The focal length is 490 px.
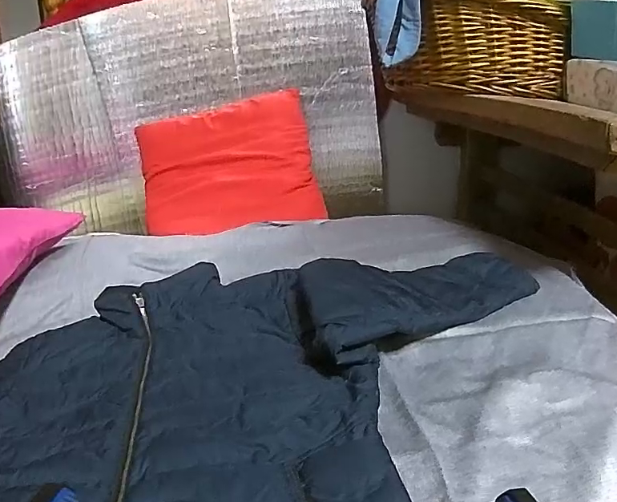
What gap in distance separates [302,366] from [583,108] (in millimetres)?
556

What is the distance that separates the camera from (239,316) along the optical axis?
58.5 centimetres

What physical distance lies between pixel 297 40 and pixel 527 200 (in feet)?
2.15

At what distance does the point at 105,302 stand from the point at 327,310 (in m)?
0.32

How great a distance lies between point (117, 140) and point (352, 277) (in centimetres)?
84.3

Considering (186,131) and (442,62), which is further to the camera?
(186,131)

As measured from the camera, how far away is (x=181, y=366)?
509 millimetres

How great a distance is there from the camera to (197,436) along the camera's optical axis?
39.6cm

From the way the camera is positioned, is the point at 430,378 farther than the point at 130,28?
No

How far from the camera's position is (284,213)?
1027 mm

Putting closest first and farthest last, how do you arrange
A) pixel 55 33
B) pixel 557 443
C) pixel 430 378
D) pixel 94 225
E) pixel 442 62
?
pixel 557 443, pixel 430 378, pixel 442 62, pixel 55 33, pixel 94 225

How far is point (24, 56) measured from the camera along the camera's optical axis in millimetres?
1009

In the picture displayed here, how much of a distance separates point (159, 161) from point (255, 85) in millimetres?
292

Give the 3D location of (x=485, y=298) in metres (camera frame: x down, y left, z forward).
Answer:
(0.053, -0.220, 0.581)

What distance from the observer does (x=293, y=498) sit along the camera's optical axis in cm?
32.4

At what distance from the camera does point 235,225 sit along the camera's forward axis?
3.311 ft

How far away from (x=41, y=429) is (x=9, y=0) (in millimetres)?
1209

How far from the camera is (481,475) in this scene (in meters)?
0.33

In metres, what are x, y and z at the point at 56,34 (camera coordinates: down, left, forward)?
(-0.559, 0.592, 1.007)

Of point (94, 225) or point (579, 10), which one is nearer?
point (579, 10)

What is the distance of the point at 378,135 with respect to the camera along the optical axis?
120.1 cm

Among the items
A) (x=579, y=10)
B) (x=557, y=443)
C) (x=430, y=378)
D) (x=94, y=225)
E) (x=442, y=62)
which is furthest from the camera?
(x=94, y=225)

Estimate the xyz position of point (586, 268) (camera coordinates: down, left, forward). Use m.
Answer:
(0.012, -0.543, 0.855)
